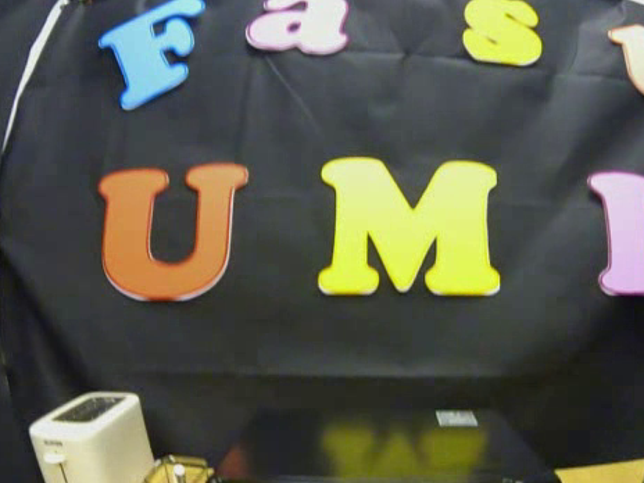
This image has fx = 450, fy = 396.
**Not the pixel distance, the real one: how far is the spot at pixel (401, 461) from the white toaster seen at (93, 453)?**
about 16 in

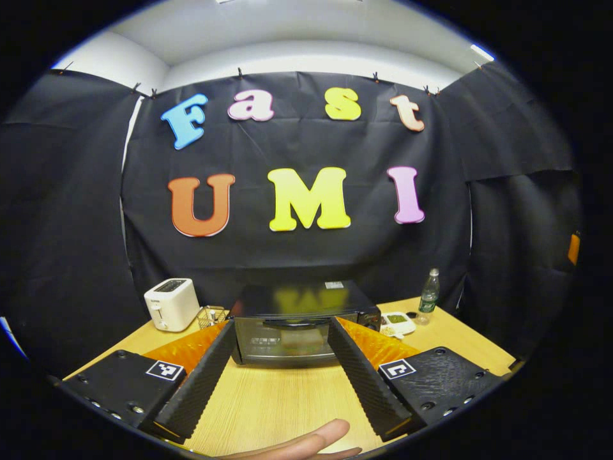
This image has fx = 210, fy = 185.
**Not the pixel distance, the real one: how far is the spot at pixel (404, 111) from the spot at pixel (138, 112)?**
about 56 in

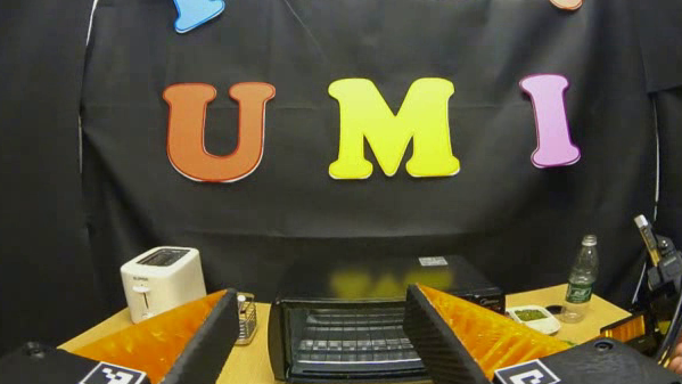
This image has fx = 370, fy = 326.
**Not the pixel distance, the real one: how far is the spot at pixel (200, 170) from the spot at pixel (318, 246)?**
about 14 in

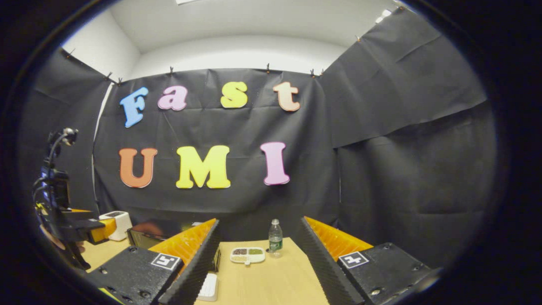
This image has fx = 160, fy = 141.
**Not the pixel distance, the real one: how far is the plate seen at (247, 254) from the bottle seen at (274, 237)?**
about 7 in

